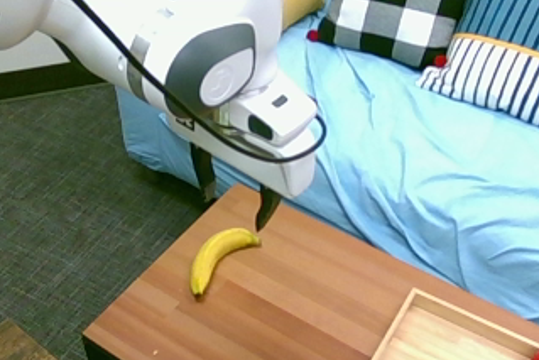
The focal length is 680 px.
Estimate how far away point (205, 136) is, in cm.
81.4
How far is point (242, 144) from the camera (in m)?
0.776
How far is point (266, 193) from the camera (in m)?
0.814
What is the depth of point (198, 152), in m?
0.858
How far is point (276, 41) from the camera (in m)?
0.676
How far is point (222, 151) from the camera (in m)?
0.809
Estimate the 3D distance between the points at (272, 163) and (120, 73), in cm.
20.9
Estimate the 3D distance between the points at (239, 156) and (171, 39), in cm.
21.8
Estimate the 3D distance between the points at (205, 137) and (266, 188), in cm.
9.5
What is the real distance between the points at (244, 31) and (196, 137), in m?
0.221
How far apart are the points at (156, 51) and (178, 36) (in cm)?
2.4
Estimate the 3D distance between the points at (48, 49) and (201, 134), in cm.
39.8
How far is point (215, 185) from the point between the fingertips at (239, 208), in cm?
4.4
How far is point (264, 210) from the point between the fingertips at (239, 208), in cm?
6.5
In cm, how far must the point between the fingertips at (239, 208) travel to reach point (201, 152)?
9.3
